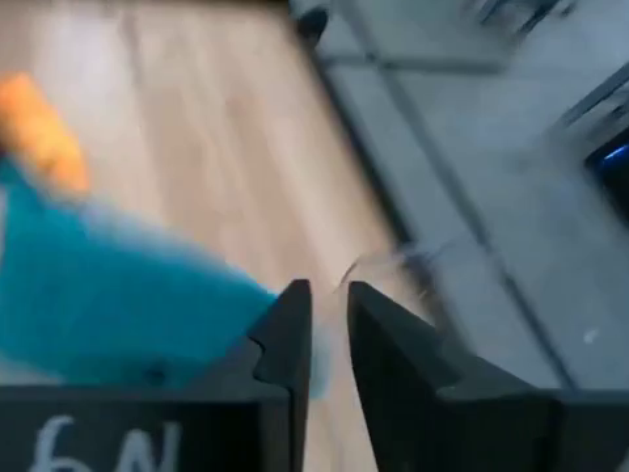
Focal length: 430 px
Question: From this vantage point, how far off is the teal cloth at (118, 308)?
Answer: approx. 120 millimetres

Question: Hey, which is nearer the camera, pixel (615, 290) or pixel (305, 220)?
Answer: pixel (305, 220)

Question: Give me the difference in range between pixel (600, 139) and pixel (275, 147), the first being farther.
Answer: approx. 2348 millimetres

Question: Which is farther away in this picture, pixel (91, 282) or pixel (239, 353)?
Answer: pixel (91, 282)

Question: What distance is pixel (493, 21) from the camera at?
Answer: approx. 3155 millimetres

